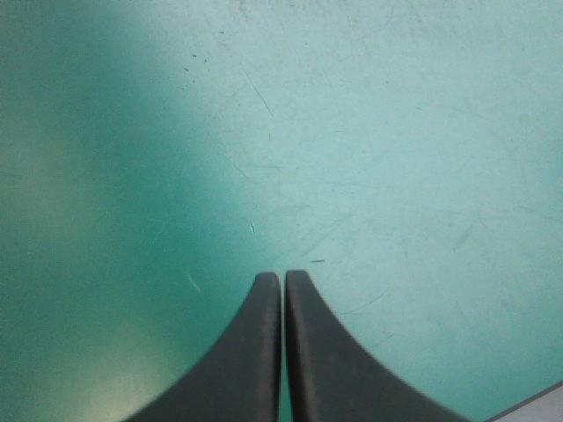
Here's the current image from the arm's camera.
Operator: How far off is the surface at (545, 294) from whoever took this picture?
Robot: about 28.6 centimeters
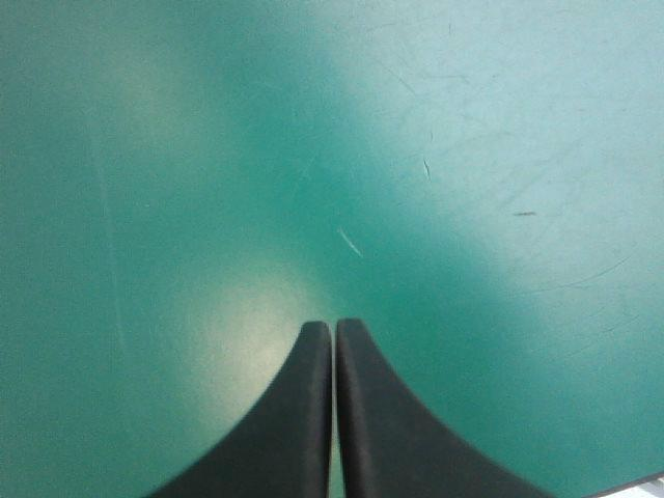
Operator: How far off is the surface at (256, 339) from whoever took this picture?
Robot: about 27.9 centimeters
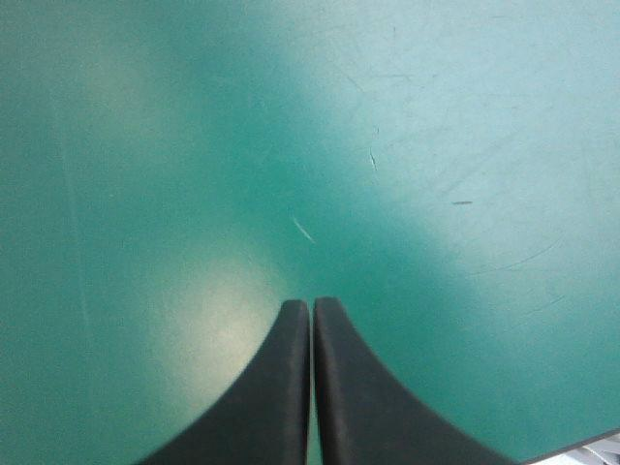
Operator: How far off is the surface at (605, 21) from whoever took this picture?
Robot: about 24.1 centimeters
